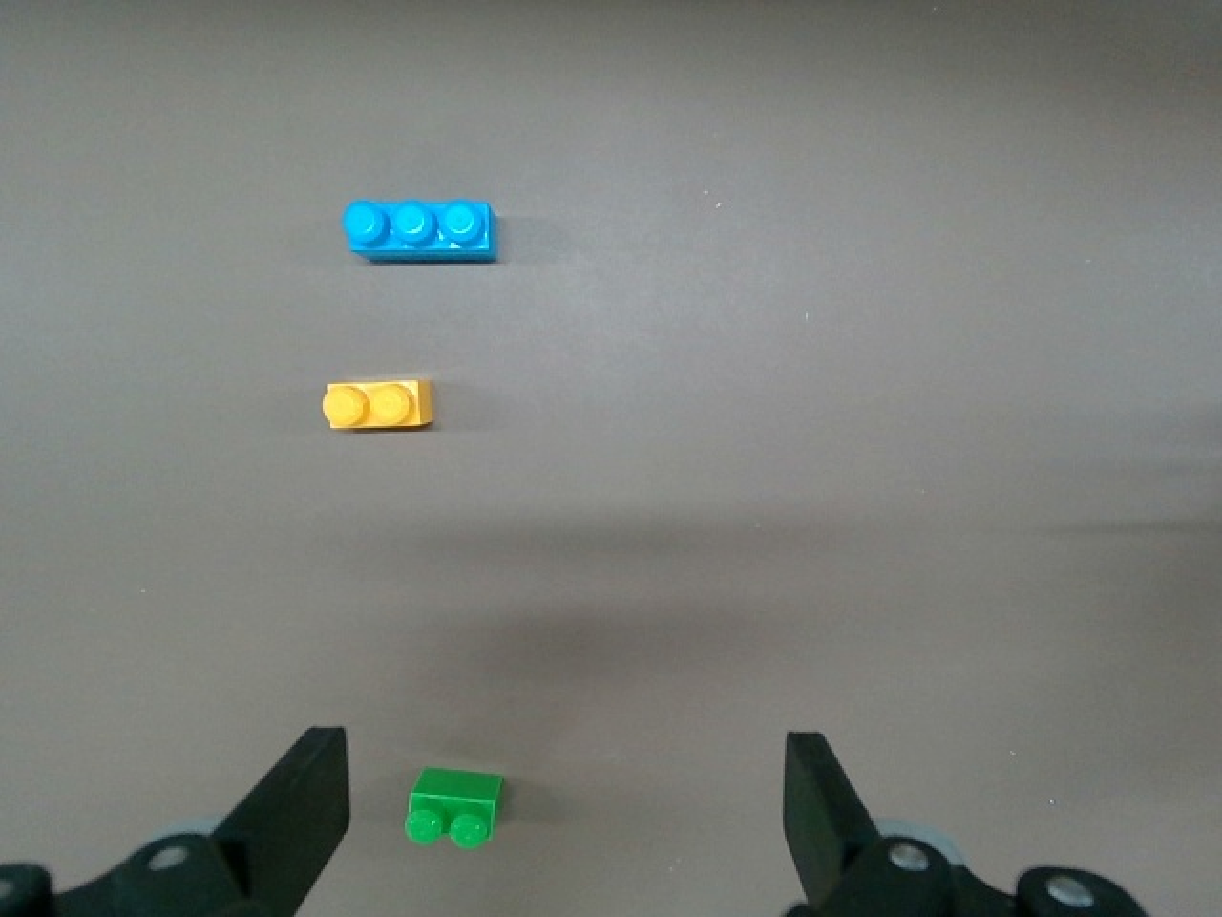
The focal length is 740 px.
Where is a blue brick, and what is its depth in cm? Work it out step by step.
Position in the image: (388, 230)
Edges: (346, 231), (495, 231)
Size in pixels = 495 − 346 = 149 px
Physical size ≈ 9.6 cm
Depth = focal length × physical size ÷ size in pixels = 740 × 9.6 ÷ 149 = 47.7 cm
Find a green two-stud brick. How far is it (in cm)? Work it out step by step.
Position in the image: (455, 803)
Edges: (409, 803), (494, 813)
Size in pixels = √((494 − 409)² + (813 − 803)²) = 86 px
Physical size ≈ 6.2 cm
Depth = focal length × physical size ÷ size in pixels = 740 × 6.2 ÷ 86 = 53.3 cm
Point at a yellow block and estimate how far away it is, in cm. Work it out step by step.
Position in the image: (401, 402)
Edges: (323, 407), (430, 403)
Size in pixels = √((430 − 323)² + (407 − 403)²) = 107 px
Physical size ≈ 7.0 cm
Depth = focal length × physical size ÷ size in pixels = 740 × 7.0 ÷ 107 = 48.4 cm
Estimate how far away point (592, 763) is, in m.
0.57
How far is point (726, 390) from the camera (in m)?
0.55
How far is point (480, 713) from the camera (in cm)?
56.8
